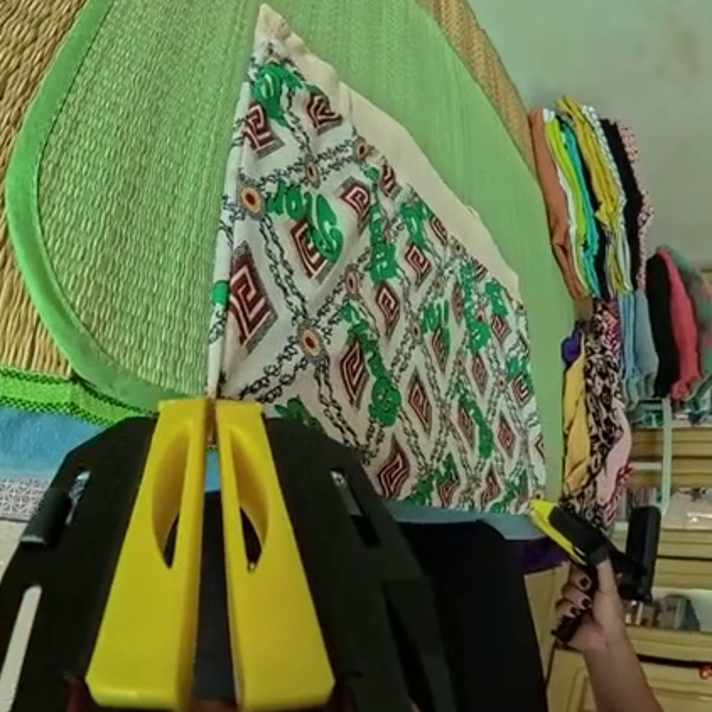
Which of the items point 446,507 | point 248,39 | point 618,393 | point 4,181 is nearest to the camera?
point 4,181

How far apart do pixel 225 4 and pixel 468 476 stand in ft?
2.027

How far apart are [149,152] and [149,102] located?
46 mm

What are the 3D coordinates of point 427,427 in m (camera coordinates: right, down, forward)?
(0.083, 0.079, 0.540)

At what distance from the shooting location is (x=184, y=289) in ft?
0.990

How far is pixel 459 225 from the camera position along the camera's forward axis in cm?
71.6

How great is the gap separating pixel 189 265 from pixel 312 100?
25.0 cm

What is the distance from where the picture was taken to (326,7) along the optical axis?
0.556 meters

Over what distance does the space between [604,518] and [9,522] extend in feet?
4.933

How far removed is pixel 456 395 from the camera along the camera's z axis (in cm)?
61.8

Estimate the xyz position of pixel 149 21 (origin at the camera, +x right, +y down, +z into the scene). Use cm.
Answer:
(-14.6, -28.3, 31.3)

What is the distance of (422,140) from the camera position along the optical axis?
0.701 metres

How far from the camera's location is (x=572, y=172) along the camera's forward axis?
132.3 centimetres

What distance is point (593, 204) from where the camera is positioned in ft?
4.180

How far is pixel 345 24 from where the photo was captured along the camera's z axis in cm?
58.6

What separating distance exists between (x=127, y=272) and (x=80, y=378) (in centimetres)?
7.5

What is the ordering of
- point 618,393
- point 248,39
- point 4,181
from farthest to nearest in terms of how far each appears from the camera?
point 618,393 > point 248,39 > point 4,181

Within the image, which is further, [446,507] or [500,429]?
[500,429]

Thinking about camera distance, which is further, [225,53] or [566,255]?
[566,255]

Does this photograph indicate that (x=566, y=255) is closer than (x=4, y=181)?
No

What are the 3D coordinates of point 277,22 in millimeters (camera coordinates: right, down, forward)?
(-60, -367, 452)

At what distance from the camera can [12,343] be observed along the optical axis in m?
0.202

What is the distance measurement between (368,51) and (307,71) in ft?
0.761
